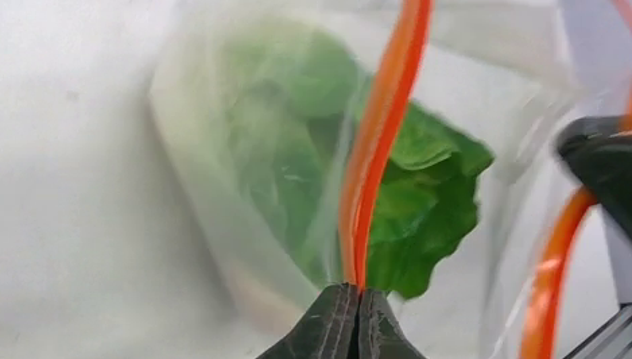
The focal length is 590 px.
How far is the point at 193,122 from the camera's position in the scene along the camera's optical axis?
13.46 inches

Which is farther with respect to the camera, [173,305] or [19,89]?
[173,305]

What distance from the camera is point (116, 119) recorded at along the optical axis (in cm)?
32.6

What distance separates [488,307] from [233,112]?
0.983ft

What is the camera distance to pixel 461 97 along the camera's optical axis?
0.543m

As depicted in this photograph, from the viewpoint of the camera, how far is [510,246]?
548 mm

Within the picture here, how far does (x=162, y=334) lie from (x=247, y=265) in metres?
0.059

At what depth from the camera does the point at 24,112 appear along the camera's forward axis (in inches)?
11.74

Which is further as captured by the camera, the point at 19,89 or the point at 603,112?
the point at 603,112

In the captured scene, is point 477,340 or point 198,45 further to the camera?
point 477,340

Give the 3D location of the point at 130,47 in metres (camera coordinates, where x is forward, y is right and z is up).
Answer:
(0.339, -0.100, 0.071)

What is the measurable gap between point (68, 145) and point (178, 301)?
9.9cm

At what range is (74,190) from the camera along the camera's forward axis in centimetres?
30.5

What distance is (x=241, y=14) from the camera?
38.9 centimetres

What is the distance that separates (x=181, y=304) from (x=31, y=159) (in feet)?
0.342

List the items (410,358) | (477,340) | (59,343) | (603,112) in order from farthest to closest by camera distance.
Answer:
1. (603,112)
2. (477,340)
3. (59,343)
4. (410,358)

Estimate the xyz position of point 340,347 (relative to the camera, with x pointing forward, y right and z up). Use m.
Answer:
(0.101, 0.004, -0.030)

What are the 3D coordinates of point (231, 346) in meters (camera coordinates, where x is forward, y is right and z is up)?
(0.344, -0.049, -0.098)

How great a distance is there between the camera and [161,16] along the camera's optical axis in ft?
1.166

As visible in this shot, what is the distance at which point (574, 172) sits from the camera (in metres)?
0.172

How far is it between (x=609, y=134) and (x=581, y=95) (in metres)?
0.624

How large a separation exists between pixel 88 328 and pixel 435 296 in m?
0.273

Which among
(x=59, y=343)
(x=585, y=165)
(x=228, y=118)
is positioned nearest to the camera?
(x=585, y=165)
